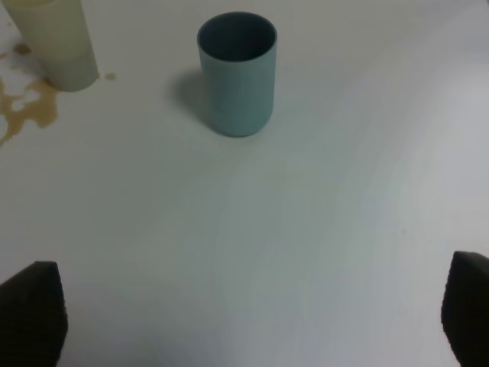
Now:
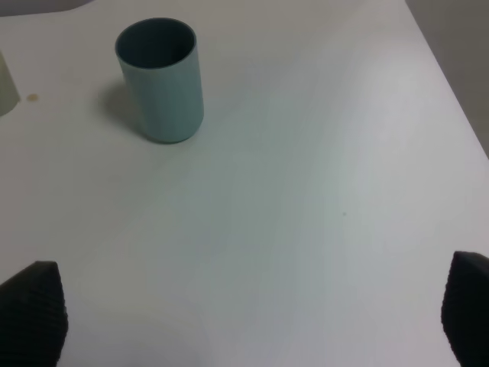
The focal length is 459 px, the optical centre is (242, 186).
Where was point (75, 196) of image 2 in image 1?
[138, 174]
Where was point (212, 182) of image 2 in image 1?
[271, 181]
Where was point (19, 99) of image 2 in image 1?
[98, 76]
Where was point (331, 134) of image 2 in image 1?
[400, 150]
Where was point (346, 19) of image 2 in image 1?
[432, 35]
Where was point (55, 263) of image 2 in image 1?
on the gripper
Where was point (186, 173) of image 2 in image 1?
[245, 168]
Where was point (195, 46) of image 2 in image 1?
[274, 45]
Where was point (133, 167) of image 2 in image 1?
[196, 155]
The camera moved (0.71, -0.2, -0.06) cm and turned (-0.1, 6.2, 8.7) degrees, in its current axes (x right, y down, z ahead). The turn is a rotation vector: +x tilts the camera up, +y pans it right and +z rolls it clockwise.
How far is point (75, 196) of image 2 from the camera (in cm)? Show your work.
In image 1: (138, 174)
Lens distortion: small
Without the rotation = (138, 174) rotated by (0.1, -6.2, -8.7) degrees = (84, 193)
Disparity in x = 84 − 75 = 9 px, too small to triangulate
Depth by eye ≈ 41.8 cm
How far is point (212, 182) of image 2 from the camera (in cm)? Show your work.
In image 1: (271, 181)
Lens distortion: small
Without the rotation = (271, 181) rotated by (0.1, -6.2, -8.7) degrees = (220, 180)
Disparity in x = 220 − 212 = 8 px, too small to triangulate
Depth by eye ≈ 42.4 cm
